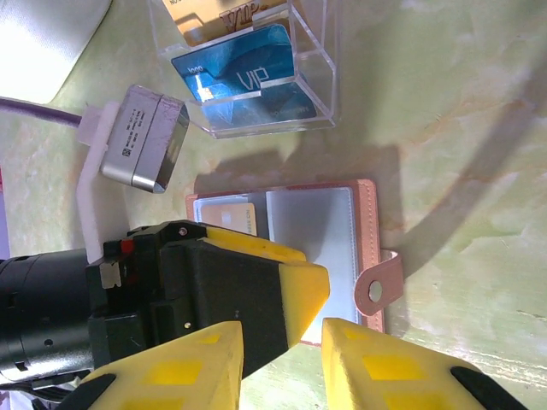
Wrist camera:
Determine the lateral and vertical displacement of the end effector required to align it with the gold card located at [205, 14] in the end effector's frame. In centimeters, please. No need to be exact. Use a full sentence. Move the gripper 4 centimeters to the left and 9 centimeters up.
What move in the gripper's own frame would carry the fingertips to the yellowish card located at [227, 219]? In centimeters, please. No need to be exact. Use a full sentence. It's 4 centimeters to the left, 4 centimeters down and 15 centimeters forward.
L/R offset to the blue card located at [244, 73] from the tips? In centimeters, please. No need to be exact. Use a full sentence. The side-to-side move that centers the gripper on the blue card located at [244, 73] is 2 centimeters to the left.
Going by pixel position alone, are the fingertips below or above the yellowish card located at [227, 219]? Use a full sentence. The fingertips appear below the yellowish card located at [227, 219] in the camera image.
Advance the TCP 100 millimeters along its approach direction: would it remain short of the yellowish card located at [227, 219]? yes
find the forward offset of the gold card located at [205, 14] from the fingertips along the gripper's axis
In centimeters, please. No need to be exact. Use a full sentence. The remaining forward travel before the fingers are even with the gold card located at [205, 14] is 15 centimeters.
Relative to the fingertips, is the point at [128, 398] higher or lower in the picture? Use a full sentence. In the picture, the point at [128, 398] appears lower than the fingertips.
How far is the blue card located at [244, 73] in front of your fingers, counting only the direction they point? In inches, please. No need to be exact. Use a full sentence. Moving straight along its axis, the tool tip reaches the level of the blue card located at [244, 73] after 6 inches.
